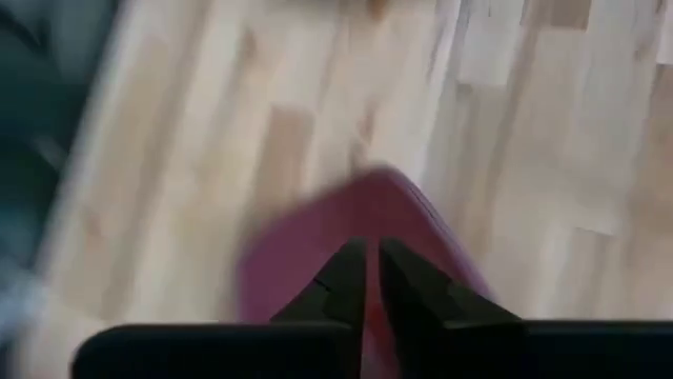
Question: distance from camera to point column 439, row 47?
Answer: roughly 0.254 m

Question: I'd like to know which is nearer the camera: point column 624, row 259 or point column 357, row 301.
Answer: point column 357, row 301

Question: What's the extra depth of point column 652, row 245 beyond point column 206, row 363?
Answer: roughly 0.174 m

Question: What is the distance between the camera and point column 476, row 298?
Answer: roughly 0.065 m

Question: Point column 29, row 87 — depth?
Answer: roughly 0.328 m

